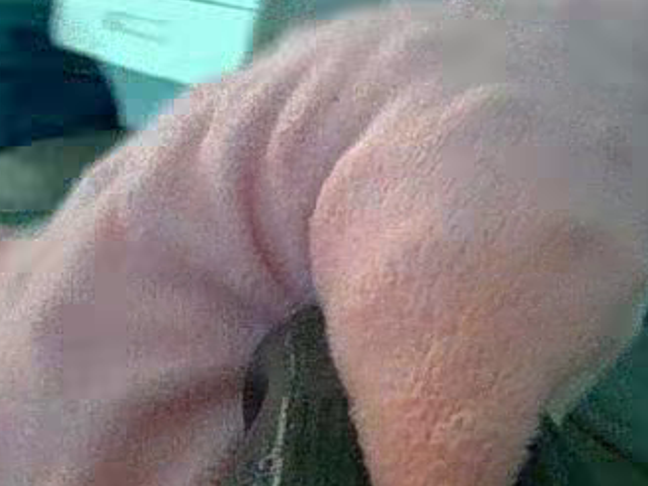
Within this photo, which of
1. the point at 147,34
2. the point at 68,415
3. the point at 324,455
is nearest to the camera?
the point at 324,455

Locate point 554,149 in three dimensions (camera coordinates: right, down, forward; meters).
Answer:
(0.023, -0.009, 0.082)

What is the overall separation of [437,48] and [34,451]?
7.1cm

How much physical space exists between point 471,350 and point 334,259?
2.4cm

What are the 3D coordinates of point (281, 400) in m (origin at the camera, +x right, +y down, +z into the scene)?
(-0.004, 0.014, 0.069)

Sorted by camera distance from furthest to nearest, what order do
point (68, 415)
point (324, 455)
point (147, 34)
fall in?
point (147, 34) > point (68, 415) > point (324, 455)

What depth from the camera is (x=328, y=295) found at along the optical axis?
0.083 m

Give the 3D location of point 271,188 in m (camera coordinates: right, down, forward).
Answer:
(-0.007, -0.007, 0.104)

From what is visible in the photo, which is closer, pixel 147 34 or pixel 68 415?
pixel 68 415

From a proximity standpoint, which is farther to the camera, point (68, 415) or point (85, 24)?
point (85, 24)

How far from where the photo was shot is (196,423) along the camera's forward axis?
0.333 feet

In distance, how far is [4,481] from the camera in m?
0.096

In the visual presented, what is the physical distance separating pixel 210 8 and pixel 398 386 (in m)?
0.717

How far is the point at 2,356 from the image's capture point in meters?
0.105

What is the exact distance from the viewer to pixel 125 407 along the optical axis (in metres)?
0.100

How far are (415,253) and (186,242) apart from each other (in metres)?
0.046

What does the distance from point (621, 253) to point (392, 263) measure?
0.023 m

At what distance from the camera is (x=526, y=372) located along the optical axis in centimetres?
6.5

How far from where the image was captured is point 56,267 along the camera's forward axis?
11.2 cm

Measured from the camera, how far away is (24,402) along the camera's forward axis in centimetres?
10.1

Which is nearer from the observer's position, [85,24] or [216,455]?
[216,455]

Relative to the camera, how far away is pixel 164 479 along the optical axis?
97 mm
